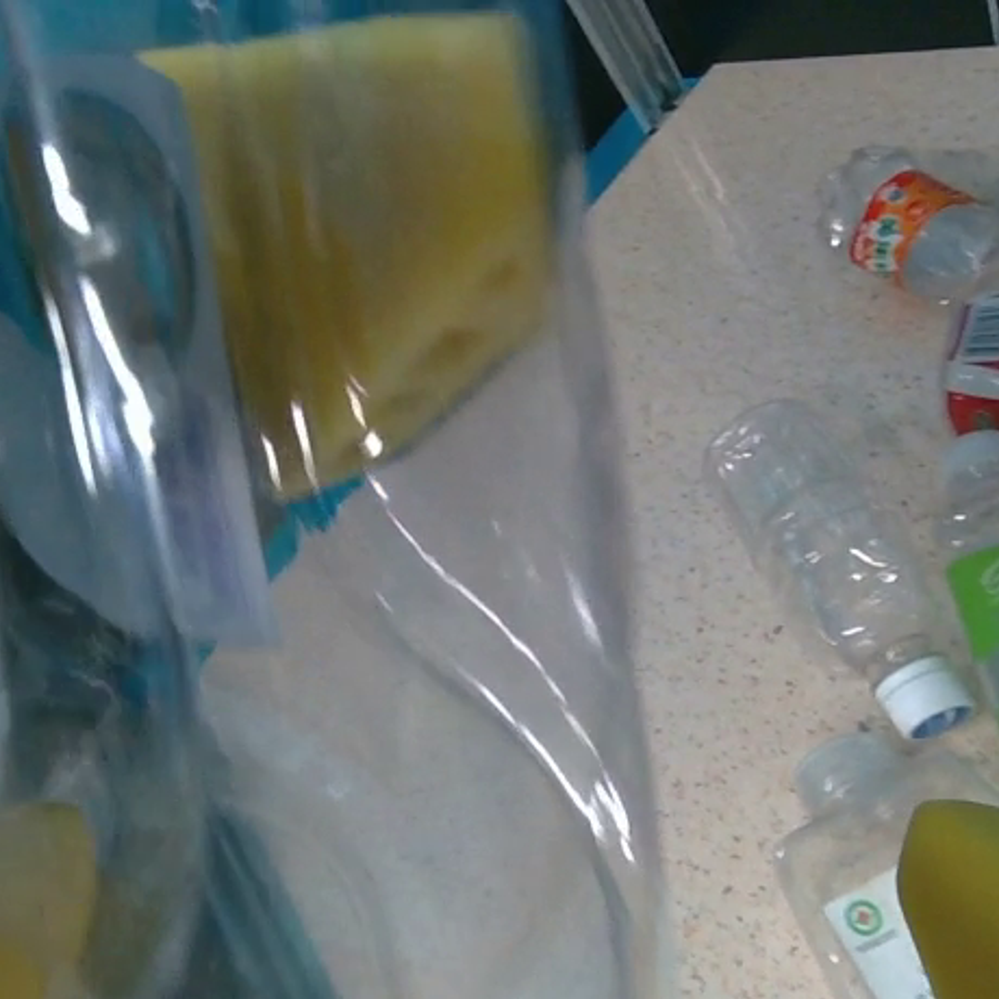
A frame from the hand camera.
Query: Annotating this image, I draw a line starting at the gripper and ending at the white cap located at (926, 698). Does it head right or left?
Result: right
Query: To centre the white cap located at (926, 698) in the shot, which way should the camera pan, left or right?
Result: right
